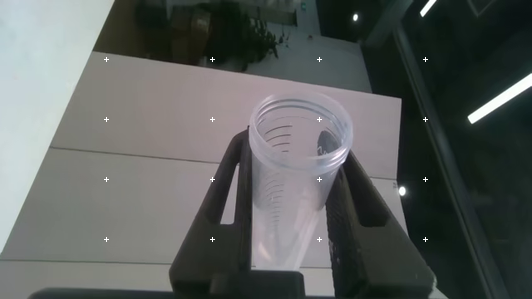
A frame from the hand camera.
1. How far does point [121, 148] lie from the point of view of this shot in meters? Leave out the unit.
1.06
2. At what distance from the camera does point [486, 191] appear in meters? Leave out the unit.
2.52
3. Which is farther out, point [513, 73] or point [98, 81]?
point [513, 73]
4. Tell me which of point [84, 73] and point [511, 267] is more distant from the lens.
point [511, 267]
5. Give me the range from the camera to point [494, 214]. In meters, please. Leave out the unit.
2.44
